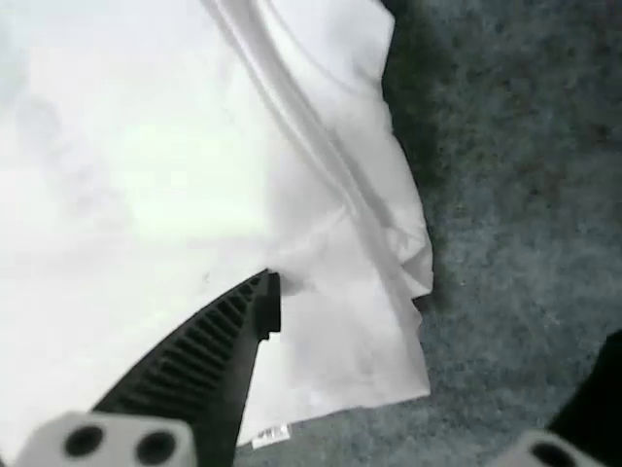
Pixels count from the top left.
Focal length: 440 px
Along the camera's viewing axis, the point at column 592, row 40 is 11 cm out.
Of the two, the point at column 244, row 309 and the point at column 477, row 282, the one nearest the camera is the point at column 244, row 309.
The camera's distance to the point at column 289, row 291 comes out to 14 cm.
The point at column 186, row 127 sits 13 cm from the camera.
Seen from the camera, the point at column 197, row 56 lies at a depth of 12 cm.
